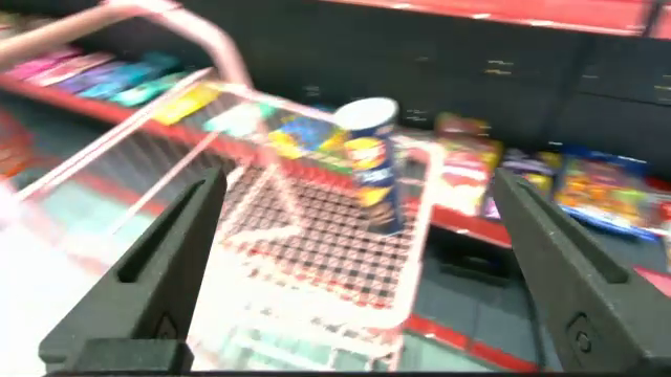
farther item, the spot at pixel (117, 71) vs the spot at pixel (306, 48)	The spot at pixel (117, 71)
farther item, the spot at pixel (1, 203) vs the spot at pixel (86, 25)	The spot at pixel (86, 25)
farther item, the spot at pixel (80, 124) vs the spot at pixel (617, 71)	The spot at pixel (80, 124)
